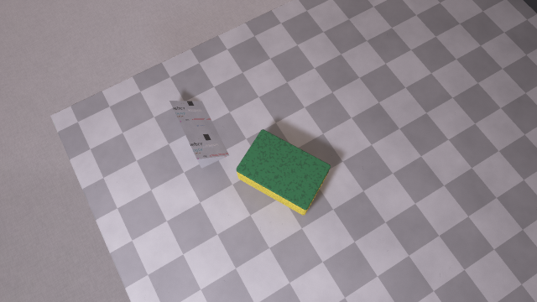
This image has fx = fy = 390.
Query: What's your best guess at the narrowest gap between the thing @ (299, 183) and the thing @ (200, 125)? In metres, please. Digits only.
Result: 0.028
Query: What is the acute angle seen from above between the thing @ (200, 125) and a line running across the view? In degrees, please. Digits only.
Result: 63
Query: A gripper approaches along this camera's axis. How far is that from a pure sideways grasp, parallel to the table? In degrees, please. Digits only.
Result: 69
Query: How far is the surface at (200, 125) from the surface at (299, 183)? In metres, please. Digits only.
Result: 0.167
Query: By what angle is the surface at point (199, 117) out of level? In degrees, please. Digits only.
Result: 40
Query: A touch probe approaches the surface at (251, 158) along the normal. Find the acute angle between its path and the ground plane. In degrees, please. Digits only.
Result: 90
